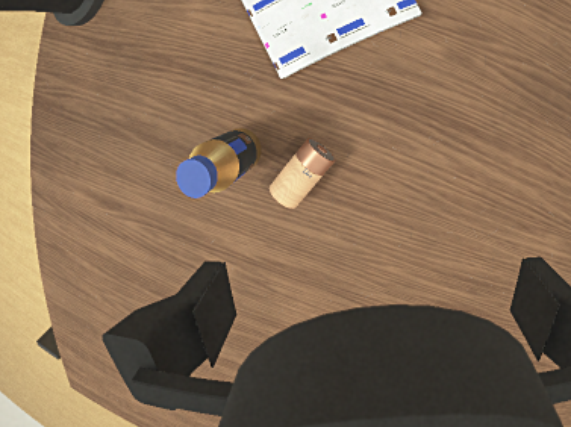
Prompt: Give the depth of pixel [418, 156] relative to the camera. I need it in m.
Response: 0.313 m

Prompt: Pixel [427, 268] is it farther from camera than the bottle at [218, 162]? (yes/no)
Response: yes

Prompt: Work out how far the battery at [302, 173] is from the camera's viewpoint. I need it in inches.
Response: 12.3 in

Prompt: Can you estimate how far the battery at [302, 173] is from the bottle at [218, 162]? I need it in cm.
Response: 8.0 cm

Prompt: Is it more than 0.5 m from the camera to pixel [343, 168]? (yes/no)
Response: no

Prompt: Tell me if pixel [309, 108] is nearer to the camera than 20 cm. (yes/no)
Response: no

